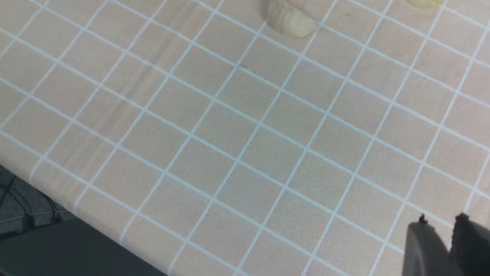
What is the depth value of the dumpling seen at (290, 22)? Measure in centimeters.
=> 38.6 cm
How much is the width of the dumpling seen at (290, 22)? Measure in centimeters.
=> 3.0 cm
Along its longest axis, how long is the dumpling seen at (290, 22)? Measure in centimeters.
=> 5.0 cm
